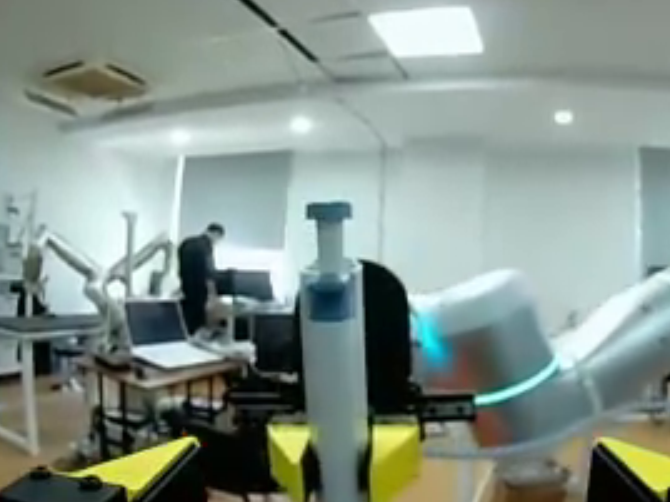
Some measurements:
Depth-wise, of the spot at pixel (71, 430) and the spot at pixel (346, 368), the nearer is the spot at pixel (346, 368).
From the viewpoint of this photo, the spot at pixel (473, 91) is 372 centimetres away.
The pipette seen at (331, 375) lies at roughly 20 centimetres from the camera.
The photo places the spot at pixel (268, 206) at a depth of 598 centimetres.
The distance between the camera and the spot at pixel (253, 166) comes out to 610 centimetres.
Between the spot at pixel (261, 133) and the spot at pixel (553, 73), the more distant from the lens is the spot at pixel (261, 133).
